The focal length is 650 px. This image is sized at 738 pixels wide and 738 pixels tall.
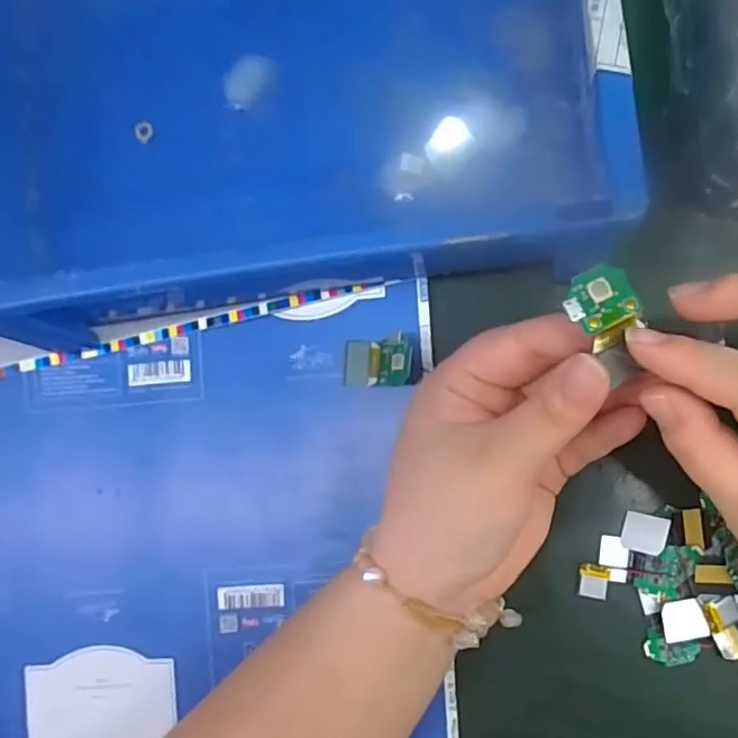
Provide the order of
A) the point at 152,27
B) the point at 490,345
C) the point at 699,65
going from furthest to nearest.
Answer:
the point at 152,27 → the point at 699,65 → the point at 490,345

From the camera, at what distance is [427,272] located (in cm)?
32.8

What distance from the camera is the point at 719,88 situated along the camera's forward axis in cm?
26.3

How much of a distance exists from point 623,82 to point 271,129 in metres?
0.174

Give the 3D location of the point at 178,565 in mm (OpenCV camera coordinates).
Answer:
(-92, 104, 352)

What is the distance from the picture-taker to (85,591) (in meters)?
0.361

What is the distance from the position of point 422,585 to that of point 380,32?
0.908 feet

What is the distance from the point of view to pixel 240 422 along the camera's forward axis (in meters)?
0.354

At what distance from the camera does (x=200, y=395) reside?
1.172 ft

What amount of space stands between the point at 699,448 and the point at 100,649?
1.020 ft

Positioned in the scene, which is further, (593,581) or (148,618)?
(148,618)

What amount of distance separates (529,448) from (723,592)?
0.465 feet

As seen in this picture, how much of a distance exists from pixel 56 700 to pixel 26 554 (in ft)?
0.249

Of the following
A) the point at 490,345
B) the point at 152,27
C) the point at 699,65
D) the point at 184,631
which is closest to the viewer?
the point at 490,345

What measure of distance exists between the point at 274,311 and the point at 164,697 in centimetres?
20.3

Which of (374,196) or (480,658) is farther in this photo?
(374,196)

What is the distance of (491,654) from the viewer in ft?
0.981

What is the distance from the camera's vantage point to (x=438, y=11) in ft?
1.165

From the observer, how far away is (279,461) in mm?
345

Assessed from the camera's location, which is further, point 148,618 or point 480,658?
point 148,618

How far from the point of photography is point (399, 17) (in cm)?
35.9

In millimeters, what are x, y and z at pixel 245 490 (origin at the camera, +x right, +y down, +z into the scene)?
(-58, 65, 350)

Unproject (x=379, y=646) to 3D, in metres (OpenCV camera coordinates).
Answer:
(0.005, 0.106, 0.238)
